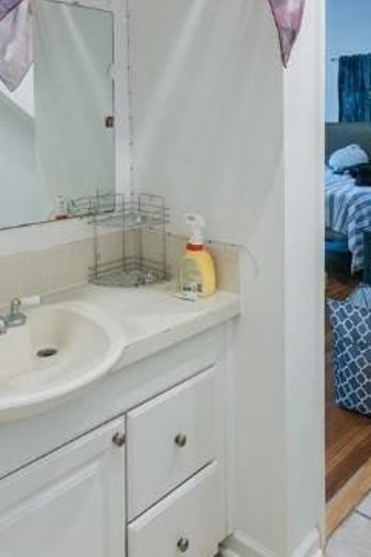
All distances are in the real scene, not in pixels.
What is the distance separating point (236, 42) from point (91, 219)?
76cm

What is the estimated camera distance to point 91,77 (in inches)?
68.9

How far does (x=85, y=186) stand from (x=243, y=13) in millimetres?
779

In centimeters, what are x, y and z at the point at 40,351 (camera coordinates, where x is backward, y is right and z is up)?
(-156, -40, -18)

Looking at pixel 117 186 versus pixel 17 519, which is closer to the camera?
pixel 17 519

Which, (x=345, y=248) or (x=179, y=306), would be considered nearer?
(x=179, y=306)

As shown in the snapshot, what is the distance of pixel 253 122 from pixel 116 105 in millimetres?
574

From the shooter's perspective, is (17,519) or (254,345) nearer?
(17,519)

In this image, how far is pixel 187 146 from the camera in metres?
1.75

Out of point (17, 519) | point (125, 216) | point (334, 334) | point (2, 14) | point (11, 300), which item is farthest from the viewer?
point (334, 334)

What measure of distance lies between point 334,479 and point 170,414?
41.6 inches

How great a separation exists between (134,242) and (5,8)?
1.25 metres

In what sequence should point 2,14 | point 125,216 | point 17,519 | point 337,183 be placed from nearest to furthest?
point 2,14, point 17,519, point 125,216, point 337,183

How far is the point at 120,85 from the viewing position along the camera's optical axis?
185 centimetres

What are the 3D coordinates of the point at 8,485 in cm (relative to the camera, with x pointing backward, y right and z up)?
(-124, -36, -40)

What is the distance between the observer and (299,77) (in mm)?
1490

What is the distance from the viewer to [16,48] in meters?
1.52

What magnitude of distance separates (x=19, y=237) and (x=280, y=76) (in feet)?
3.03

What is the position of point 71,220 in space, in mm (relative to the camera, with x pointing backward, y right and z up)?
(-1784, -376, 203)

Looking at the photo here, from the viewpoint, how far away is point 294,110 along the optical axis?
1.50 m

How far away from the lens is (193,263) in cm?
171

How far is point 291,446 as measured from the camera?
176cm

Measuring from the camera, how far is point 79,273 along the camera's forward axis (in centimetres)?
184
